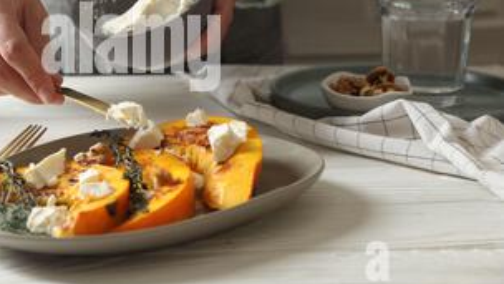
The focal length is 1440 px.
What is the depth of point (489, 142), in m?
1.113
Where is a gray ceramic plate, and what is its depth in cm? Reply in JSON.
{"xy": [266, 200], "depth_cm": 97.8}
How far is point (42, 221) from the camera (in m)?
0.966
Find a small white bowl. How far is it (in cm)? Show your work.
Location: (360, 100)
Endpoints: (324, 93), (411, 93)
Size in pixels = 411 − 324 = 87 px
Physical size ≈ 7.4 cm
Distance from the camera = focal length × physical size / size in pixels = 1440 × 7.4 / 87 = 122.5 cm
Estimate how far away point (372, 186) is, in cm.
107.9
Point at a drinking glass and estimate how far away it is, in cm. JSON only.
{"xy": [428, 9], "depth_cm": 127.5}
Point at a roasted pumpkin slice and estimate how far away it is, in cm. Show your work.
Location: (214, 173)
Endpoints: (166, 123), (254, 190)
Size in pixels = √((254 − 166)² + (190 − 123)²) = 111 px
Physical size ≈ 7.8 cm
Distance from the camera = focal length × physical size / size in pixels = 1440 × 7.8 / 111 = 101.2 cm
